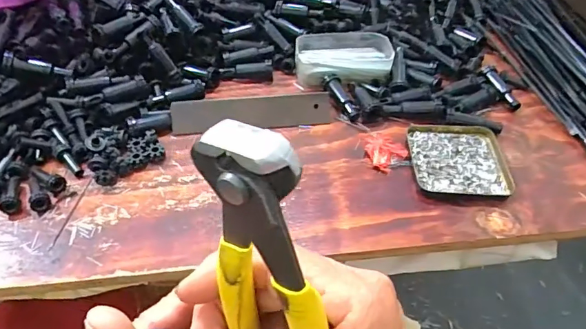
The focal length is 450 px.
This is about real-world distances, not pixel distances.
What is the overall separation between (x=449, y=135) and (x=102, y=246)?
37.2cm

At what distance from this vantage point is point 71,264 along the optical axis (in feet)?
1.266

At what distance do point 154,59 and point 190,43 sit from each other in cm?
5.5

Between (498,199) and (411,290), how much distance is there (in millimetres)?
742

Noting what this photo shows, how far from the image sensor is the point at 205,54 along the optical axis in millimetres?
552

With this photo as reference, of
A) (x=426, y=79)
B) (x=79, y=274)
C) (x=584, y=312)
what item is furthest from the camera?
(x=584, y=312)

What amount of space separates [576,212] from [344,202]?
224mm

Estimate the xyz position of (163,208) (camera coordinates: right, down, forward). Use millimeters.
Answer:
(-123, 42, 425)

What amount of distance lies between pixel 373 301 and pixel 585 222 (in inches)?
14.10

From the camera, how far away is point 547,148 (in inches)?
19.31

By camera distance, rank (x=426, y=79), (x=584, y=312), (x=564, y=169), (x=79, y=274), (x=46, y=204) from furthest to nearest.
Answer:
1. (x=584, y=312)
2. (x=426, y=79)
3. (x=564, y=169)
4. (x=46, y=204)
5. (x=79, y=274)

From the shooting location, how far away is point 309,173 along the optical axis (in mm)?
452

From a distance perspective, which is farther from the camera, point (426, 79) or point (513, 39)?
point (513, 39)

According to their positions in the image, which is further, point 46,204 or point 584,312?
point 584,312

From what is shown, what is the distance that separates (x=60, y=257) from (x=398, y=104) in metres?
0.378

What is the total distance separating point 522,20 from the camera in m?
0.606

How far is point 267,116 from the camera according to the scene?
1.650 feet

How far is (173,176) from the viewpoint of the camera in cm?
45.1

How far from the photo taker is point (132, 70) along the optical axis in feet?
1.682

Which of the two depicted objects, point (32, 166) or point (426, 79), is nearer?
point (32, 166)

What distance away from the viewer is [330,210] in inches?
16.74

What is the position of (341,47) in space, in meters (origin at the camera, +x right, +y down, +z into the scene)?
(0.063, -0.152, 0.579)

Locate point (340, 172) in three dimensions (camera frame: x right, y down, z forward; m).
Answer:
(0.049, 0.008, 0.459)
